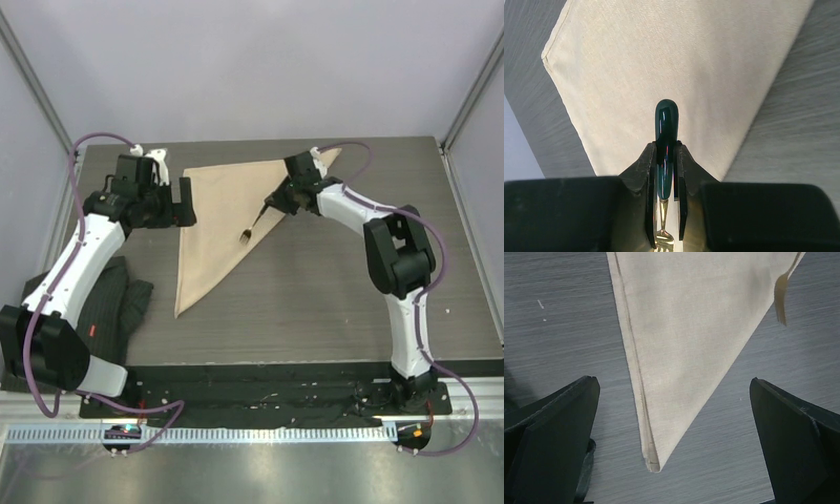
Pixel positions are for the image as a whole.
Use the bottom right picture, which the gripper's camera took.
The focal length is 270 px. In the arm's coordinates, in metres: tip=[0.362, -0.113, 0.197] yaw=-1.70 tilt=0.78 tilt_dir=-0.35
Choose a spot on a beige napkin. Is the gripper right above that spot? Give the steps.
Beige napkin: pixel (693, 289)
Going straight down, the gripper lands at: (644, 349)
Error right in the picture ≈ 0.061 m
Error up in the picture ≈ 0.071 m
Picture right, in the arm's axes = (cos(yaw), sin(yaw)) = (cos(-1.70), sin(-1.70)) = (-0.129, -0.992)
Picture up, in the arm's axes = (-sin(yaw), cos(yaw)) = (0.992, -0.129)
Move = error right × picture right + error up × picture up = 0.061 × (-0.129, -0.992) + 0.071 × (0.992, -0.129) = (0.063, -0.070) m
Target = tip + move = (0.362, -0.113) + (0.063, -0.070) = (0.425, -0.183) m
Distance to move = √(0.063² + (-0.070)²) = 0.094 m
Lined up (within 0.02 m)? 0.094 ≥ 0.02, so no
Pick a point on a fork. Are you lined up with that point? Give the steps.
Fork: pixel (780, 292)
Going straight down, the gripper lands at: (644, 349)
Error right in the picture ≈ 0.169 m
Error up in the picture ≈ 0.069 m
Picture right, in the arm's axes = (cos(yaw), sin(yaw)) = (cos(-1.70), sin(-1.70)) = (-0.129, -0.992)
Picture up, in the arm's axes = (-sin(yaw), cos(yaw)) = (0.992, -0.129)
Move = error right × picture right + error up × picture up = 0.169 × (-0.129, -0.992) + 0.069 × (0.992, -0.129) = (0.047, -0.177) m
Target = tip + move = (0.362, -0.113) + (0.047, -0.177) = (0.409, -0.290) m
Distance to move = √(0.047² + (-0.177)²) = 0.183 m
Lined up (within 0.02 m)? 0.183 ≥ 0.02, so no
